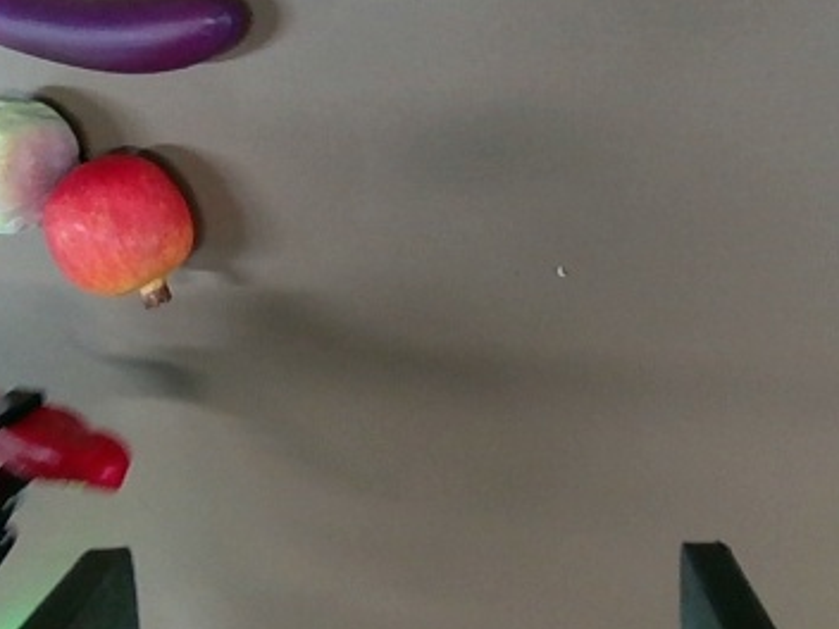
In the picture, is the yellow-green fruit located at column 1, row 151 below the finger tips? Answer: no
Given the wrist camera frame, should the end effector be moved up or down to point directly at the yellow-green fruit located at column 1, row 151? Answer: up
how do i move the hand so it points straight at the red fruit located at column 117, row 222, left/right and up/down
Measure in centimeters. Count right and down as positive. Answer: (-17.2, -2.3)
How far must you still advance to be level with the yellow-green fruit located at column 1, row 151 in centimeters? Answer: 33.9
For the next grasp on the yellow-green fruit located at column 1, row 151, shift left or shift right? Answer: left
